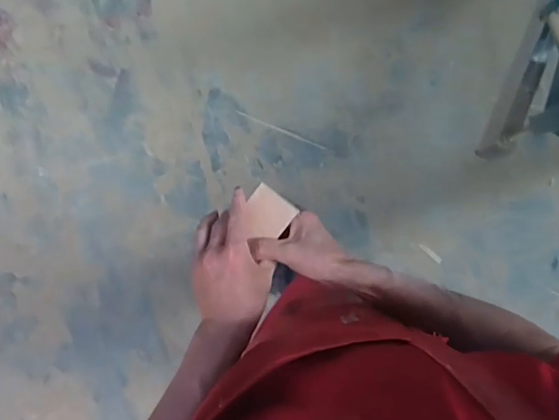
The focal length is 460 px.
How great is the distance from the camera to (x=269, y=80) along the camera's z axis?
4.871 feet

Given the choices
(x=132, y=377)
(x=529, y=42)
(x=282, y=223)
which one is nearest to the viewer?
(x=282, y=223)

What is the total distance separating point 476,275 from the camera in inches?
58.14

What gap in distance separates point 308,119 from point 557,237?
0.881m

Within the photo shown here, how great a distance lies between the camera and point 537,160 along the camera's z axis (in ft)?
4.896

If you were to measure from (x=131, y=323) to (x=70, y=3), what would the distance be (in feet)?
3.435

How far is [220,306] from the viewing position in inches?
19.17

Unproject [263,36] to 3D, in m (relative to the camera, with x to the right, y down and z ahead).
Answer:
(-0.051, -0.558, 1.493)

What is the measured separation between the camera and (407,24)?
58.19 inches

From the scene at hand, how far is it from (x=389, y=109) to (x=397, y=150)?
0.438 feet

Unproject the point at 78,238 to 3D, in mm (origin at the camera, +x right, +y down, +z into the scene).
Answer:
(-633, 91, 1462)

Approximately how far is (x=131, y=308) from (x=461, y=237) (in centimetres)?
107.6

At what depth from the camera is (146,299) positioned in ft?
4.833

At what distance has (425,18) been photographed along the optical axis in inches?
58.23

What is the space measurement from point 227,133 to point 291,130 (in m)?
0.205

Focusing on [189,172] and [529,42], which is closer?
[529,42]

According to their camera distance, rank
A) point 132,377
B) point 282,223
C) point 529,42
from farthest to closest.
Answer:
point 132,377 > point 529,42 > point 282,223

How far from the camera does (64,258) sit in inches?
57.47

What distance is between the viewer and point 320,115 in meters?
1.499

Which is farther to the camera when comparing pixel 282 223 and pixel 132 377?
pixel 132 377

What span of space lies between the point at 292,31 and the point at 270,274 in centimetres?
113.9

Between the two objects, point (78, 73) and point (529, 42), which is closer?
point (529, 42)

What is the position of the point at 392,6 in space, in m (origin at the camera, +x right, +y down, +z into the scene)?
(0.356, -0.640, 1.465)
